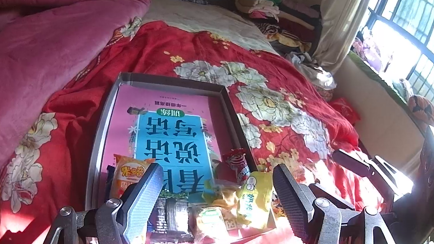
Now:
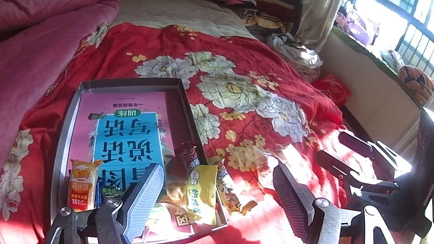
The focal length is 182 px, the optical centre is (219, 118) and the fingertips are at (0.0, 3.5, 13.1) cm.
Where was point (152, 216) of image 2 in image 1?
[207, 220]
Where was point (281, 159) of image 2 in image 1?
[315, 172]
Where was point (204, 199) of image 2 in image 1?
[259, 204]
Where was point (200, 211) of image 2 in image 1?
[251, 216]
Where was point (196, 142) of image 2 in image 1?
[245, 149]
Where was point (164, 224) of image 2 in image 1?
[220, 228]
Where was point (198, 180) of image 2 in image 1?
[256, 186]
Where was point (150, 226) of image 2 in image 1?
[205, 230]
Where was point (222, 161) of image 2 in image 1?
[266, 170]
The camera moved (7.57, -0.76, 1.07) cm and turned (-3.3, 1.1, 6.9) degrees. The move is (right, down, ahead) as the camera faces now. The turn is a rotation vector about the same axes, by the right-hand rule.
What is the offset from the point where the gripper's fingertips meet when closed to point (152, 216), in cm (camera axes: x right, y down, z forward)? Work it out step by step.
Match in image 1: (207, 220)
Lens distortion: too large to triangulate
Estimated depth ~ 18.0 cm
Right of the camera ~ -7.9 cm
Down from the camera ~ 11.5 cm
From the fingertips = (right, down, depth) - fingertips = (-7.9, 11.5, 18.0) - (0.0, 3.5, 13.1) = (-7.9, 8.0, 4.9) cm
If I closed now, would that point be between the fingertips? no
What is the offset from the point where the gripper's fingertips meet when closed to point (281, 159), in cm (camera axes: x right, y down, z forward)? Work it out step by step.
Match in image 1: (315, 172)
Lens distortion: too large to triangulate
Estimated depth ~ 29.1 cm
Right of the camera ~ 10.6 cm
Down from the camera ~ 6.9 cm
From the fingertips = (right, down, depth) - fingertips = (10.6, 6.9, 29.1) - (0.0, 3.5, 13.1) = (10.6, 3.4, 16.0) cm
If I closed now, would that point be between the fingertips? no
